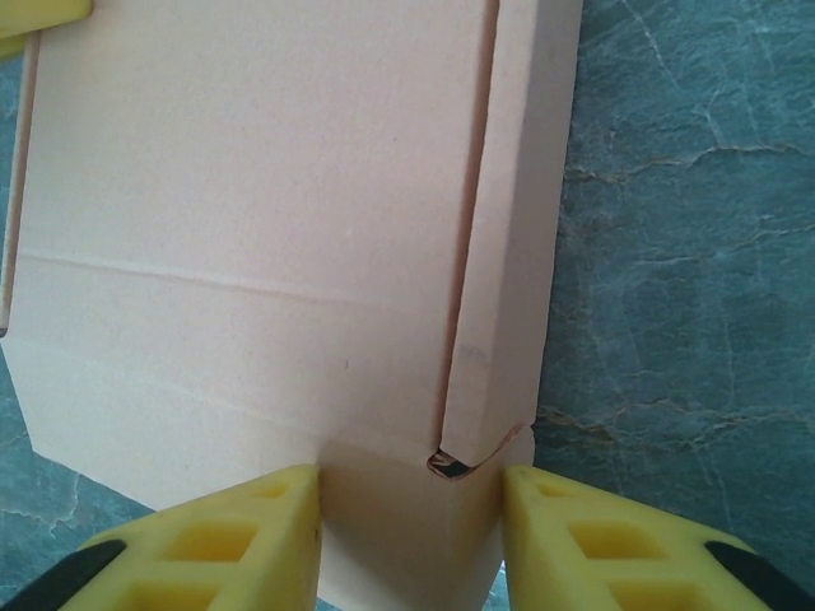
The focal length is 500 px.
Input: Please check if the fingers are aligned to the salmon-orange thin cardboard paper box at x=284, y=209 within 3.5 centimetres.
Output: no
Input: Along the direction of approach, how far does the salmon-orange thin cardboard paper box lie ahead of the tips, in cm?
Output: approximately 3 centimetres
